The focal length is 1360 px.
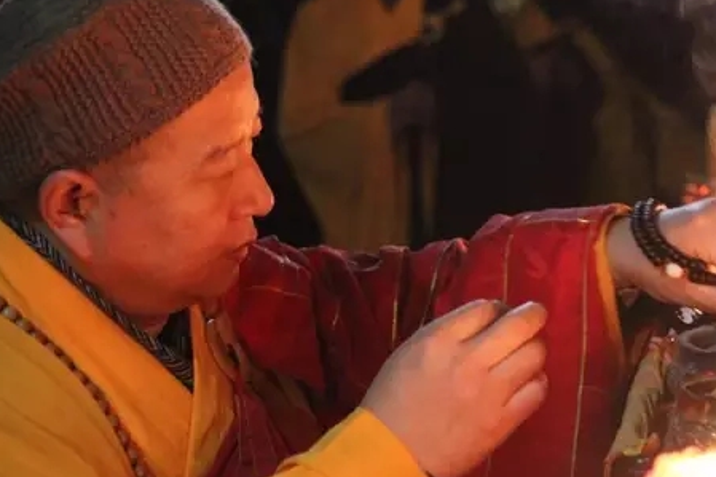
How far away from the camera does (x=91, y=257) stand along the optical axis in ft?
4.37

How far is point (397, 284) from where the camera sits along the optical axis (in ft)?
5.51

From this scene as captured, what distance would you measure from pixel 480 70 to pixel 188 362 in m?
2.83

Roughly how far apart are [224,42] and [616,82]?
3078mm

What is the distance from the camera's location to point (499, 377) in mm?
1090

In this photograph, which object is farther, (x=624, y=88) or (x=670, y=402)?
(x=624, y=88)

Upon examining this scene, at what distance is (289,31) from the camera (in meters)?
4.40

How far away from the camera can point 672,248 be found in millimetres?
1445

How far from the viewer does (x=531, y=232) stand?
1.55 metres

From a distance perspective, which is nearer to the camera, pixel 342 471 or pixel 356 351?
pixel 342 471

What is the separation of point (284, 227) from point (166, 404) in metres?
3.25

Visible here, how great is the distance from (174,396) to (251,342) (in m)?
0.24

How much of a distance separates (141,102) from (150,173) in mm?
72

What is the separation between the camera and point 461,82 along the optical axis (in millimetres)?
4149

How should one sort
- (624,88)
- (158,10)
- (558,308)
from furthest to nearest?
(624,88) > (558,308) > (158,10)

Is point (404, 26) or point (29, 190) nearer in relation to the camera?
point (29, 190)

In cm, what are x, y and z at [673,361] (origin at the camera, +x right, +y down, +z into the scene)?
(35, 13, 148)

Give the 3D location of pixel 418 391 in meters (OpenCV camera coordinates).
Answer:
(0.05, 0.12, 1.08)

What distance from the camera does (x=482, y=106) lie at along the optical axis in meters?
4.14

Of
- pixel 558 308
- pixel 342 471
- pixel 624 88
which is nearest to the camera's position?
pixel 342 471

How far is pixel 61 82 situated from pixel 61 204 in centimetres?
14

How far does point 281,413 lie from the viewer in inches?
62.4

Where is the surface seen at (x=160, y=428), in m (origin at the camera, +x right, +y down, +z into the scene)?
(-0.20, 0.19, 1.36)
